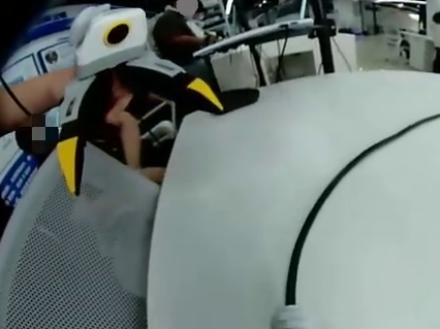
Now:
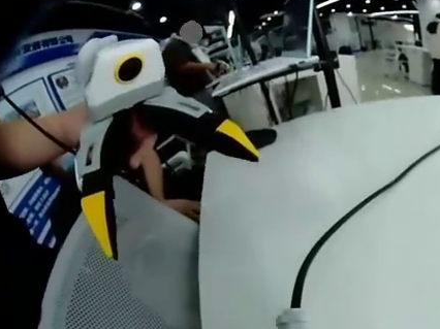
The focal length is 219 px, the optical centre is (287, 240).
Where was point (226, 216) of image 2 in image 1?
[192, 176]
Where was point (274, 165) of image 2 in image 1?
[252, 123]
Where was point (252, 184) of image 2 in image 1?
[226, 142]
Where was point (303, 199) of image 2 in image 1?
[280, 157]
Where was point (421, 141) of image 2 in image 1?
[422, 110]
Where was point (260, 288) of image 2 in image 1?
[219, 258]
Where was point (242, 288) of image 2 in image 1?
[197, 258]
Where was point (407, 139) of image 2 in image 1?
[405, 106]
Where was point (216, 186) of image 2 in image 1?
[188, 146]
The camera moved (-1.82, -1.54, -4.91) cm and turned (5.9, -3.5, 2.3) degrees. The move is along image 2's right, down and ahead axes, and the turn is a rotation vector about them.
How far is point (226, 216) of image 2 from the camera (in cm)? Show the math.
Match in image 1: (192, 176)
Lens distortion: too large to triangulate
Estimated depth ≈ 32.3 cm
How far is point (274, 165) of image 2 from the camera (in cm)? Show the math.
Match in image 1: (252, 123)
Lens distortion: too large to triangulate
Estimated depth ≈ 37.8 cm
